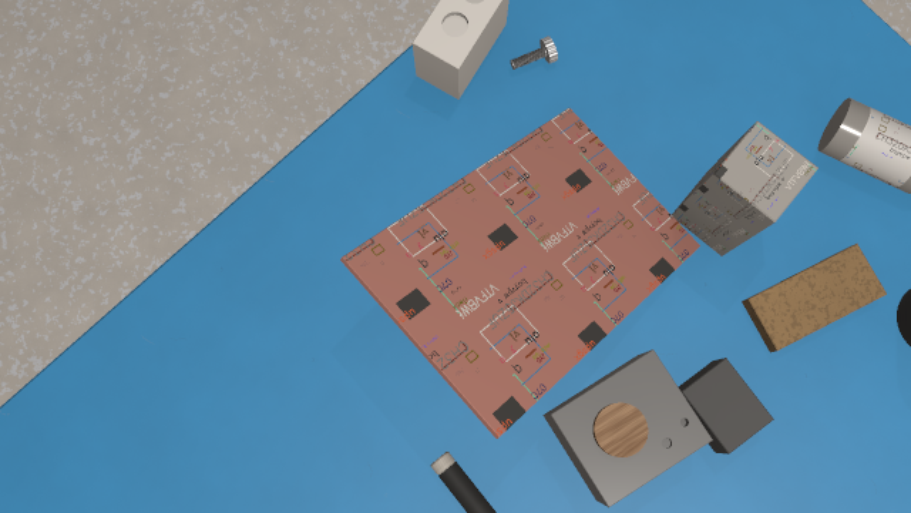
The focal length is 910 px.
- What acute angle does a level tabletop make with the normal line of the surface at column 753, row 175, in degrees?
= 90
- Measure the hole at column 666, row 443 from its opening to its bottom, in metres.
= 0.004
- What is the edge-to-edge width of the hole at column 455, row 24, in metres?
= 0.019
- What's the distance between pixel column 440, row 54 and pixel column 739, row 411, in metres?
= 0.313
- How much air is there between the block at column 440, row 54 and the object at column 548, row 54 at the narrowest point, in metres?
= 0.019
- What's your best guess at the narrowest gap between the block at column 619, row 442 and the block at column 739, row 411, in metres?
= 0.005
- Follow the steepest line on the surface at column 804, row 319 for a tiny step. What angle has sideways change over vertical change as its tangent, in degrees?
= 90
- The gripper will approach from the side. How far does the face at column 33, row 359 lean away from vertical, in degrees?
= 90
